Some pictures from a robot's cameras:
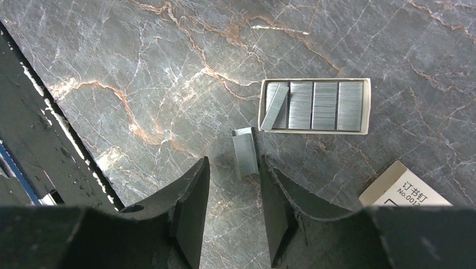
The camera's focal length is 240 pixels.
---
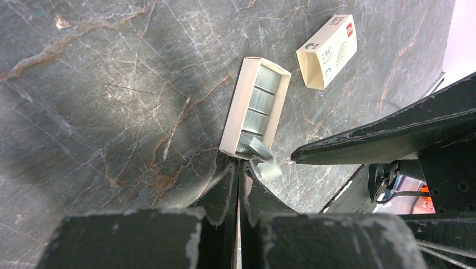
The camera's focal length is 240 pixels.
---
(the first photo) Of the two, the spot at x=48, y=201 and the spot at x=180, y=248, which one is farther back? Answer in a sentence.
Looking at the spot at x=48, y=201 and the spot at x=180, y=248, the one further back is the spot at x=48, y=201.
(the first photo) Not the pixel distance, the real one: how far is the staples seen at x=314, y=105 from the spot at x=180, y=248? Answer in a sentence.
The spot at x=180, y=248 lies at a distance from the staples seen at x=314, y=105 of about 103 millimeters.
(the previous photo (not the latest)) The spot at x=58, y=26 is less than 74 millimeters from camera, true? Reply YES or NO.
NO
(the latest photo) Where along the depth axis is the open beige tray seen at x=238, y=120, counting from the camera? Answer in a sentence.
From the lens, the open beige tray seen at x=238, y=120 is about 134 millimeters away.
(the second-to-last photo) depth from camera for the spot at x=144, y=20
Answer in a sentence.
Looking through the camera, the spot at x=144, y=20 is about 157 millimeters away.
